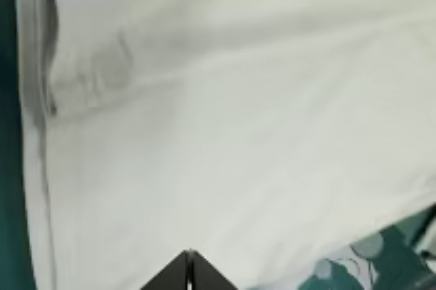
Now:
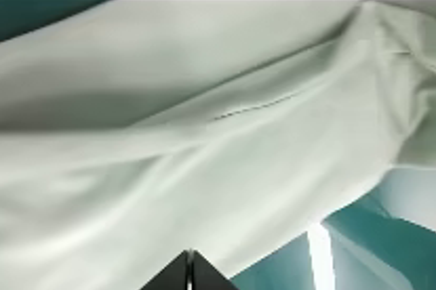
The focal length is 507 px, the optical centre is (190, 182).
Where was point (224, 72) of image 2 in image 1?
out of view
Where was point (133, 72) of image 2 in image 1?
out of view
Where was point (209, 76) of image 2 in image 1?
out of view
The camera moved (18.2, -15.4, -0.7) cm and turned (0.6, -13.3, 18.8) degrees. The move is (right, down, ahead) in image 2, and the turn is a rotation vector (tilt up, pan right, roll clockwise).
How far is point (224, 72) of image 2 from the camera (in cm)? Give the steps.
Match in image 1: out of view, so can't triangulate
Depth by eye ~ 29.2 cm
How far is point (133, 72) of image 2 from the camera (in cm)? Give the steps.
Match in image 1: out of view, so can't triangulate
Depth by eye ~ 26.4 cm
